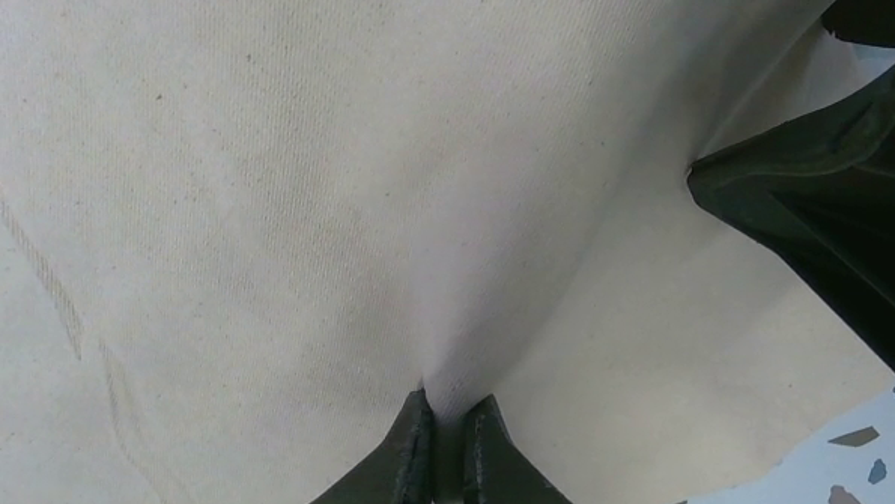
Is the gripper more to the left than the fabric at 319,175 is?
Options: No | Yes
Answer: No
How far ahead, along the approach direction, is the fabric at 319,175 from the gripper fingers?
Options: 7.5 centimetres | 4.3 centimetres
Answer: 4.3 centimetres
